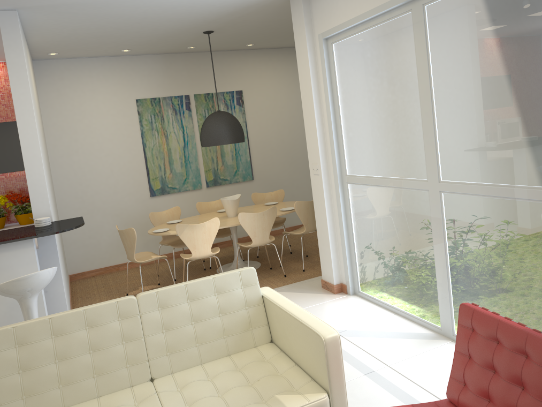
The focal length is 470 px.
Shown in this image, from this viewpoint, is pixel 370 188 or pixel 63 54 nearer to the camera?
pixel 370 188

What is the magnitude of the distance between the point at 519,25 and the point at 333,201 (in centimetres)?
260

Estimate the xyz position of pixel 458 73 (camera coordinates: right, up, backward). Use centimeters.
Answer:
(131, 91, -325)

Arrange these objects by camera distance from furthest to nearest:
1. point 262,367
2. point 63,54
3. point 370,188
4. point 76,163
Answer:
point 76,163
point 63,54
point 370,188
point 262,367

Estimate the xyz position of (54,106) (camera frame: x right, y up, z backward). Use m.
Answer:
(-3.08, 1.38, -6.67)

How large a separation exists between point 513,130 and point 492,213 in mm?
597

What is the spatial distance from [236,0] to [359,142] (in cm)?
198

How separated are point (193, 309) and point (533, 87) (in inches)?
96.8

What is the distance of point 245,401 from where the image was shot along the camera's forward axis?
253 centimetres

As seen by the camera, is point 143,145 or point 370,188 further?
point 143,145

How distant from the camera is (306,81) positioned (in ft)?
16.0

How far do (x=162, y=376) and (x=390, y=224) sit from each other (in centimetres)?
238

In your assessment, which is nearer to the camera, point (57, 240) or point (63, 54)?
point (57, 240)

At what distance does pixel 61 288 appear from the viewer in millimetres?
4629

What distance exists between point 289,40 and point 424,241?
4.65 m

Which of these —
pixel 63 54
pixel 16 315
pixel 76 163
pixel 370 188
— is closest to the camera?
pixel 16 315

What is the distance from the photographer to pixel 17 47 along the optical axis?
427 cm

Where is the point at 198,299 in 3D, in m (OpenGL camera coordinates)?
(-0.46, -0.60, -3.03)

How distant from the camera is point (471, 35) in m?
3.09

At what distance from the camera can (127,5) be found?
4.52 meters

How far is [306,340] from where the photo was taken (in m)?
2.65

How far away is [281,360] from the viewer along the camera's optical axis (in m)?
2.90

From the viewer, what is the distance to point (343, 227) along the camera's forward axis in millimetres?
4925
